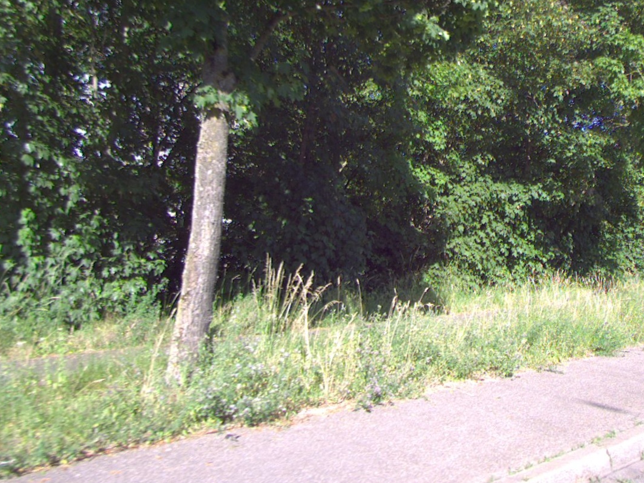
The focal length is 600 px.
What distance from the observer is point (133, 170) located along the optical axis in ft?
32.5

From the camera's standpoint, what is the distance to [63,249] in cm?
857

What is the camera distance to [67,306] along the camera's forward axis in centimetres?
820

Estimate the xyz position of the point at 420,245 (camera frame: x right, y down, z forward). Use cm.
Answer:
(244, 10, 1451)

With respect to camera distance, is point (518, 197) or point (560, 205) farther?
point (560, 205)

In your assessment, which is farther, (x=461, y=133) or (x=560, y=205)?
(x=560, y=205)

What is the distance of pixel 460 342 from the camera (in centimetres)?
778

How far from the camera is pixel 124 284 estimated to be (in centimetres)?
883

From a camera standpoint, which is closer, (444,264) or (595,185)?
(444,264)

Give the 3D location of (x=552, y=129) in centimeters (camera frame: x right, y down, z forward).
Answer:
(619, -290, 1564)

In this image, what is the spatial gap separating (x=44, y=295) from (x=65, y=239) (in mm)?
874

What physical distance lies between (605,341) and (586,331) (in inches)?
22.0

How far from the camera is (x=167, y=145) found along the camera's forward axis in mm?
14470

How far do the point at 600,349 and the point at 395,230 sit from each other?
731 centimetres

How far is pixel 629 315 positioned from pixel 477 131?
251 inches

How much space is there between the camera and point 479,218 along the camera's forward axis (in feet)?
55.0

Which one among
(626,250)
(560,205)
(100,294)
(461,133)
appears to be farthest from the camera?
(626,250)

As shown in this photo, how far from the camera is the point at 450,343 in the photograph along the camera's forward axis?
25.4 ft

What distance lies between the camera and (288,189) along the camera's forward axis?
1166cm

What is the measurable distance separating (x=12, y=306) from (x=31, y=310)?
24 cm

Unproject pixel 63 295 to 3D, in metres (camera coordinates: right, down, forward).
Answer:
(-3.37, 0.69, 8.12)

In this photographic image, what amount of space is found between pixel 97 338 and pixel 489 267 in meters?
10.1

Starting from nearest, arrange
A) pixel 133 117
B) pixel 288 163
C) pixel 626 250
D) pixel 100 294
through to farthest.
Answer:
pixel 100 294 < pixel 133 117 < pixel 288 163 < pixel 626 250
